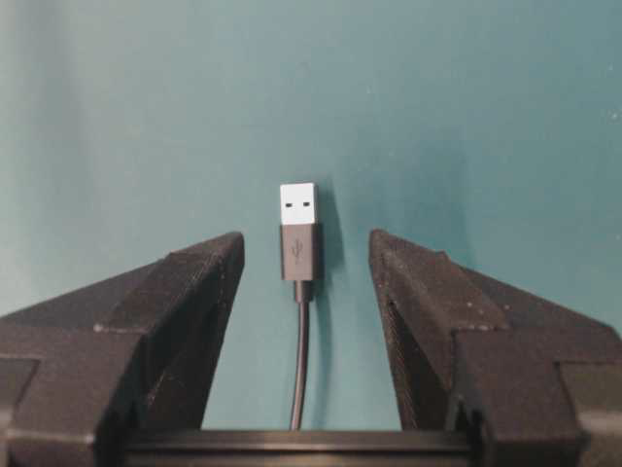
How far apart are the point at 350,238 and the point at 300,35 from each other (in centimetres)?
6.3

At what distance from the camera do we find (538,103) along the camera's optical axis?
18.1cm

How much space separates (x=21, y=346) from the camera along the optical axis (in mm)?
75

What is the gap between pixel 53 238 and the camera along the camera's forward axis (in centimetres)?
20.2

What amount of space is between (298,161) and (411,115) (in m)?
0.04

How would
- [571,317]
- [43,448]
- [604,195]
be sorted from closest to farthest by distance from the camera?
[43,448]
[571,317]
[604,195]

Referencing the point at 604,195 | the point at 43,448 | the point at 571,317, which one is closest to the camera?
the point at 43,448

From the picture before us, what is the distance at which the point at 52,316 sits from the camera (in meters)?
0.08

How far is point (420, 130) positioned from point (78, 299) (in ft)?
0.40

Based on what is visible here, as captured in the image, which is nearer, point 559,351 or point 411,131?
point 559,351

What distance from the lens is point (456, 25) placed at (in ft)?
0.60

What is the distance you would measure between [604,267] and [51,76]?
177 millimetres

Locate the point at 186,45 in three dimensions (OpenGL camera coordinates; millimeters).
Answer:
(-37, 61, -194)

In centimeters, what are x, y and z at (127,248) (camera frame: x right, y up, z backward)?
(-5.6, -0.2, -19.9)

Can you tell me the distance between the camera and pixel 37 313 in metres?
0.09

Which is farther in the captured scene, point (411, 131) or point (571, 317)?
point (411, 131)

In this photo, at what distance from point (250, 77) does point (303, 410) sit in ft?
0.34

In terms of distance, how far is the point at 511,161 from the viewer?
18.3 centimetres

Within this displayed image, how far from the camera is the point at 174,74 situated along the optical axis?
0.20 meters

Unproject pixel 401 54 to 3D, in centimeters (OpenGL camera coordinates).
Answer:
(2.8, 5.5, -18.5)

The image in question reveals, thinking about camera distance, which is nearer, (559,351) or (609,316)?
(559,351)

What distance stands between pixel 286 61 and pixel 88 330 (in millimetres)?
131

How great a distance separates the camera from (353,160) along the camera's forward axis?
189 millimetres
